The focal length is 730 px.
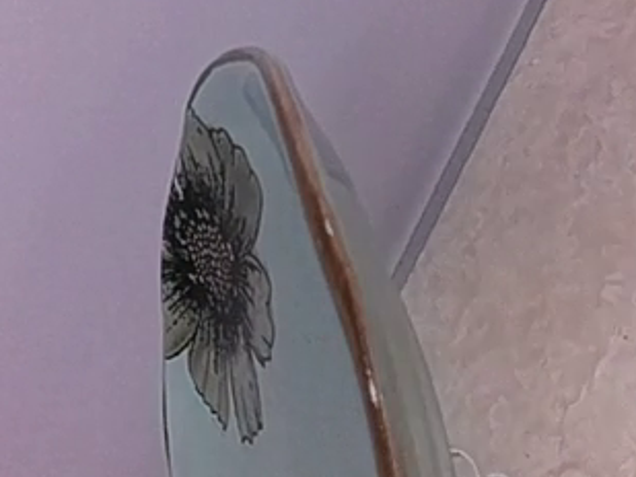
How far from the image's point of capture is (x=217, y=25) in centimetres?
54.4

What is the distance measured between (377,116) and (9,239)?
0.34 meters

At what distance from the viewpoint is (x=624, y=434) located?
43.0cm

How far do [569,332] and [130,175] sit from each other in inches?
13.36

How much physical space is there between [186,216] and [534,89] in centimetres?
50.1

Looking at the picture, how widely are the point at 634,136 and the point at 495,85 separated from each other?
19.7cm

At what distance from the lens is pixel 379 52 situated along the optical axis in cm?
63.2

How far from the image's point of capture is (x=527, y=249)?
1.837ft

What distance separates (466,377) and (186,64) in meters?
0.32

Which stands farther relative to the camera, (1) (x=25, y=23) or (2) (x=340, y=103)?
(2) (x=340, y=103)

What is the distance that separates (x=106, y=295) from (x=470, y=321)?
0.933ft

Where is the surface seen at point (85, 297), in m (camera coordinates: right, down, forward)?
(-0.173, 0.044, 0.523)

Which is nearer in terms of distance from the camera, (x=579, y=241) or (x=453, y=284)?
(x=579, y=241)

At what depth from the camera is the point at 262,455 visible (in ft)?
0.61

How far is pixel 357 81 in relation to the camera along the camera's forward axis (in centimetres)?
62.5

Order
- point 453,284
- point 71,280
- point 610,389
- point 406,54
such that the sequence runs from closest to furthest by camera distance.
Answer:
point 610,389
point 71,280
point 453,284
point 406,54

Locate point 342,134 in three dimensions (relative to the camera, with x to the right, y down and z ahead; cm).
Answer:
(2.1, -9.0, 62.6)

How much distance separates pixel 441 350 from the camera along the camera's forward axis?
57.9 cm

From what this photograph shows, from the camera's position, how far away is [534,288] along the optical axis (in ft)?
1.77

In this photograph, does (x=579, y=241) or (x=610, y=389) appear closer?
(x=610, y=389)

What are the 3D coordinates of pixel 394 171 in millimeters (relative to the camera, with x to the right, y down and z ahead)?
(70, -62, 666)

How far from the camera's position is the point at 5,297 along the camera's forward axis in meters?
0.49

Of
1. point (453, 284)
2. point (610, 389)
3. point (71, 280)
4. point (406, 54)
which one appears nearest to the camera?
point (610, 389)
